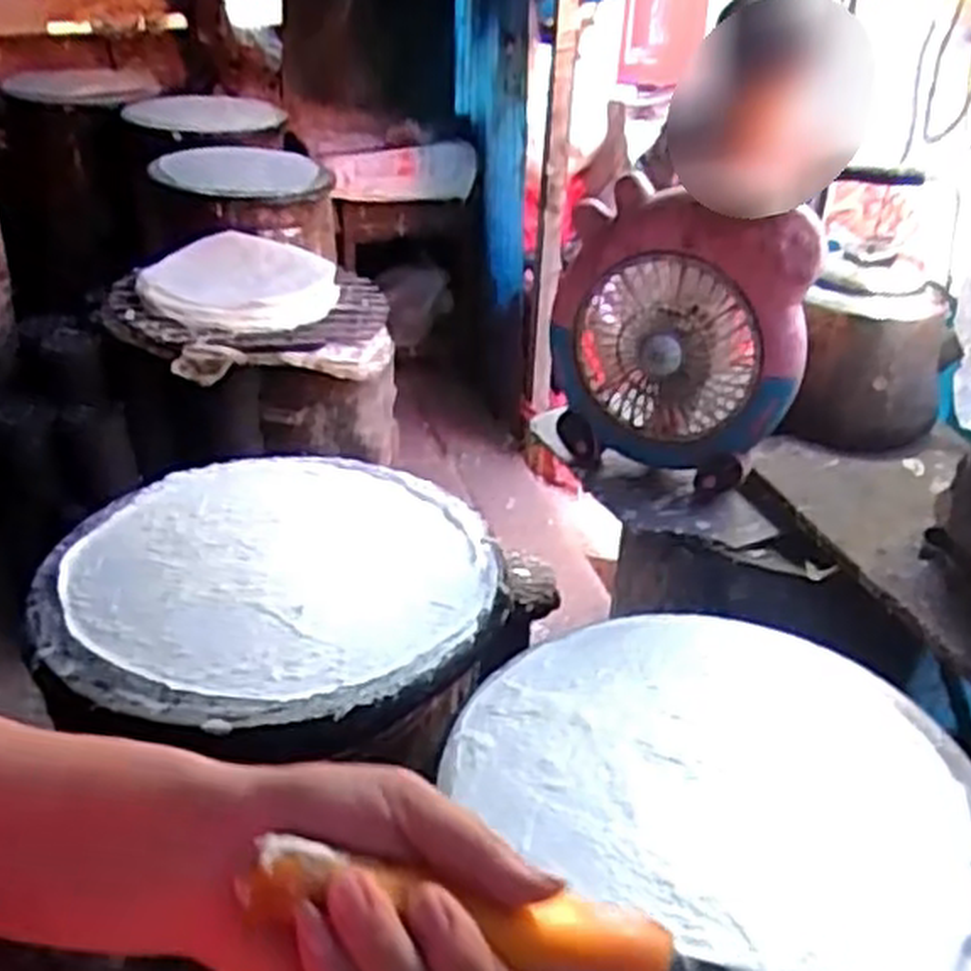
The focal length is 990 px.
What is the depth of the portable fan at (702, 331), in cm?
98.1
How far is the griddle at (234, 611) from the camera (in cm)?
85.2
